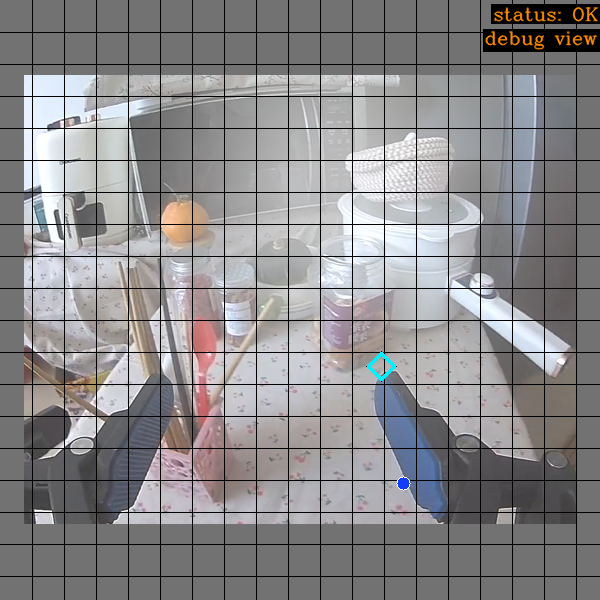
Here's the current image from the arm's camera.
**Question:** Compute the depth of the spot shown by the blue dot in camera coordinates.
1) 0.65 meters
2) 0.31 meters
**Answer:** 2

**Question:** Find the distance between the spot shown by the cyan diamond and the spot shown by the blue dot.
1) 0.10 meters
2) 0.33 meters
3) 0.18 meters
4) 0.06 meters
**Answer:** 3

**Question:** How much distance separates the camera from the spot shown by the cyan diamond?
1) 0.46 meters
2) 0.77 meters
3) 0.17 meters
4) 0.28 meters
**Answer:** 1

